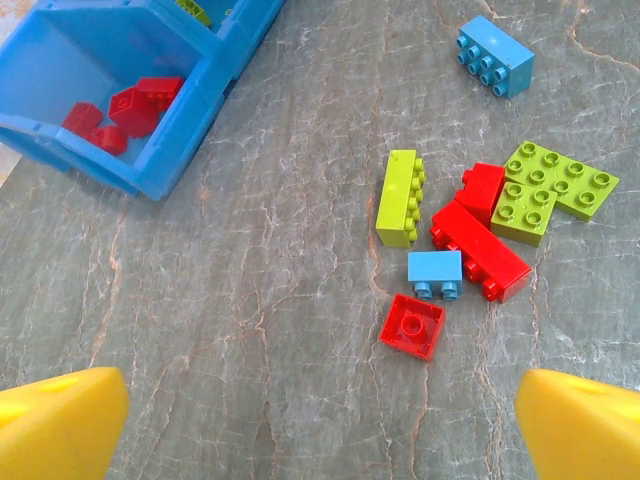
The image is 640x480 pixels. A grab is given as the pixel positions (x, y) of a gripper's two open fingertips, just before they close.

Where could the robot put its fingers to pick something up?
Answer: [[439, 205], [536, 298]]

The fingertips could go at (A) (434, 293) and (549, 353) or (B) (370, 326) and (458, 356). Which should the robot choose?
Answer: B

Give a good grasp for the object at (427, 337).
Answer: [[376, 316], [458, 345]]

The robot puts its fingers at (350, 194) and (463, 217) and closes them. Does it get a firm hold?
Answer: No

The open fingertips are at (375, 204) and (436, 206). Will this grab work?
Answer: Yes

